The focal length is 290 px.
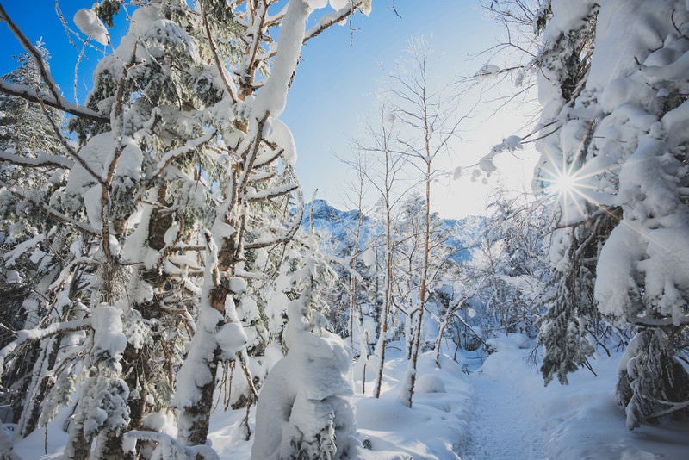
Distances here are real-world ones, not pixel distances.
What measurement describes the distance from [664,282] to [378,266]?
51.1 ft

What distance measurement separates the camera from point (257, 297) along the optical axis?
5262 mm

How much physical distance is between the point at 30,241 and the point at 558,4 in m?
12.1

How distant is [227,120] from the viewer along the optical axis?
365 centimetres

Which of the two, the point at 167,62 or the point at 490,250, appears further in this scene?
the point at 490,250

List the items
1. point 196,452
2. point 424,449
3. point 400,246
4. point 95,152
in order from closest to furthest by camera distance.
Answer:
point 196,452 < point 95,152 < point 424,449 < point 400,246

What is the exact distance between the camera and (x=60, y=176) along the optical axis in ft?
14.9

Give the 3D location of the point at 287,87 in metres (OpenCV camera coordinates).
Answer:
(-0.53, -1.32, 2.70)

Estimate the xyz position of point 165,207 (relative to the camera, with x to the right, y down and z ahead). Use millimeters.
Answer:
(-2753, -352, 4500)

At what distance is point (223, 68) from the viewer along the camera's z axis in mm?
3559

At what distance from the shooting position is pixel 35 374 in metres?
8.65

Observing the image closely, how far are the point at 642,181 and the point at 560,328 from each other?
3.35 metres

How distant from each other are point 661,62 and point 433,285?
18926 millimetres

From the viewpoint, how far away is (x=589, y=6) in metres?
3.79

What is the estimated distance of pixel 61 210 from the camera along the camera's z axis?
398cm

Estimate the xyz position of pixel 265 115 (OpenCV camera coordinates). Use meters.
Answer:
(-0.72, -1.04, 2.65)

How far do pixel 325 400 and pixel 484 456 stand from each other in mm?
7104

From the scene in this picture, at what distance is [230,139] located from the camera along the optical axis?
163 inches

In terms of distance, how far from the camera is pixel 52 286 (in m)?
5.92

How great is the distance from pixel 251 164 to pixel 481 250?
24093 mm

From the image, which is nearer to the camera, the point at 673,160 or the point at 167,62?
the point at 673,160

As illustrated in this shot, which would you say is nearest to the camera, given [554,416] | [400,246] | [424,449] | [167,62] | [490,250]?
[167,62]

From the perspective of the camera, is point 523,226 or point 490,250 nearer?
point 523,226
